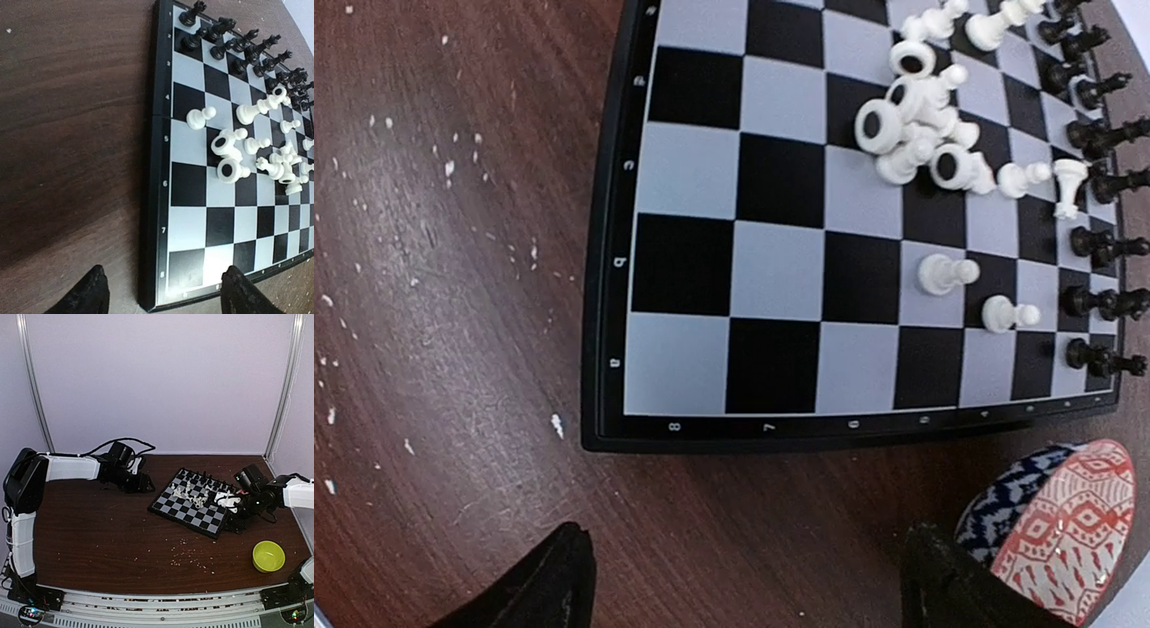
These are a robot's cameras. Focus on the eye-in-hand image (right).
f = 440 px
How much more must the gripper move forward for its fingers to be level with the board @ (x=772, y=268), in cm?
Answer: About 7.7cm.
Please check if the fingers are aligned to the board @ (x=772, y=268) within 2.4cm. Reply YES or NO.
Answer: NO
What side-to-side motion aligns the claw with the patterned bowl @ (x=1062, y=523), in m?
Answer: Roughly 0.114m to the right for the patterned bowl @ (x=1062, y=523).
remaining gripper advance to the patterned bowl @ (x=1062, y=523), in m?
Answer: About 0.014m, forward only.
